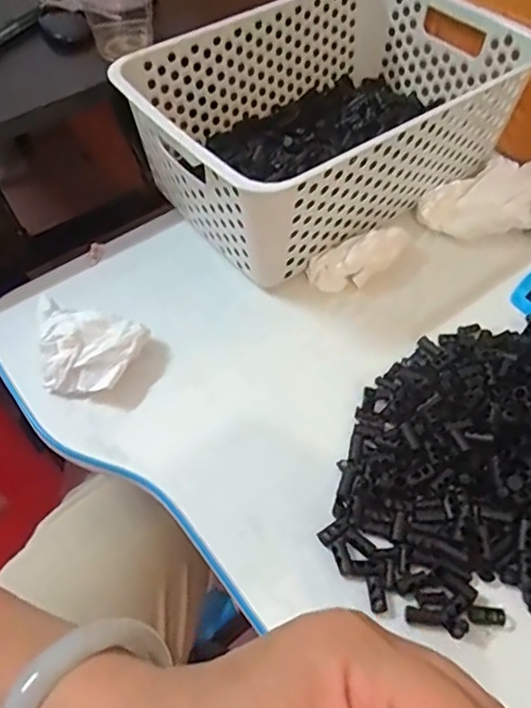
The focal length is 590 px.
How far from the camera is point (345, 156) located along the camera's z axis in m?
0.385

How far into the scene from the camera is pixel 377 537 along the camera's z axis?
0.343 meters

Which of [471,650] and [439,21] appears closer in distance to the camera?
[471,650]

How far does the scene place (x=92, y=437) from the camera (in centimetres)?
39.2

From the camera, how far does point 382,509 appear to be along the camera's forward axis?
352 mm

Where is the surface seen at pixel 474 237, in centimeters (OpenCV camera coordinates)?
(17.6, -9.8, 49.5)

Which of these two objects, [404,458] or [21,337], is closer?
[404,458]

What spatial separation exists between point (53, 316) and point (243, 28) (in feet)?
0.989

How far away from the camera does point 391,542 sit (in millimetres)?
341

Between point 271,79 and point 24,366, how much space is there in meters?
0.356

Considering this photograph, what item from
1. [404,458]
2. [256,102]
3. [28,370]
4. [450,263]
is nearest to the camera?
[404,458]

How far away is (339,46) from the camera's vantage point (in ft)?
1.912

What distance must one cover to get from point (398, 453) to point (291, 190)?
0.182 metres

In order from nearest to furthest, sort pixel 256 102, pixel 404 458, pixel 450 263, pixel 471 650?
pixel 471 650
pixel 404 458
pixel 450 263
pixel 256 102

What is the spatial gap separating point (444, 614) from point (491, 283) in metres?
0.260

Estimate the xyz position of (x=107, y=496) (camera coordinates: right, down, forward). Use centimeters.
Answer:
(-13.3, 11.9, 49.1)

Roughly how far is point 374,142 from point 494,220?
0.526 feet

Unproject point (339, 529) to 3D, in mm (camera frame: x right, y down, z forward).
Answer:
(43, 103, 347)

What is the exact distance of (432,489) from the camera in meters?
0.356

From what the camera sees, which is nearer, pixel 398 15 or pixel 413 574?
pixel 413 574

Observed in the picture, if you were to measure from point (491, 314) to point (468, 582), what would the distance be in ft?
0.681

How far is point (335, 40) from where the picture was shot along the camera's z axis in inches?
22.68

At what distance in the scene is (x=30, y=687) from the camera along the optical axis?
193 mm
